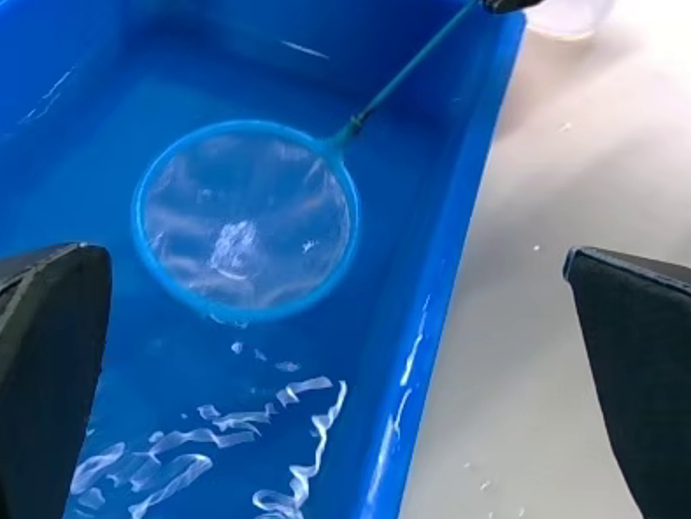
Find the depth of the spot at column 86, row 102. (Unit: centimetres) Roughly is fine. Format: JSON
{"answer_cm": 31}
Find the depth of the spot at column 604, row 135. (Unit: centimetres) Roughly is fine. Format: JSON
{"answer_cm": 45}
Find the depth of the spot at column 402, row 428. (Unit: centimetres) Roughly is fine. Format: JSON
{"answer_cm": 18}
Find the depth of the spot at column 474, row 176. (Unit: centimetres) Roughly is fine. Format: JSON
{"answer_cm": 25}
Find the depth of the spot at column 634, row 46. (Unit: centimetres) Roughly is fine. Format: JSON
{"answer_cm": 54}
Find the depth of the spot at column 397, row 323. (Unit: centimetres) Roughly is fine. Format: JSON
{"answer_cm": 22}
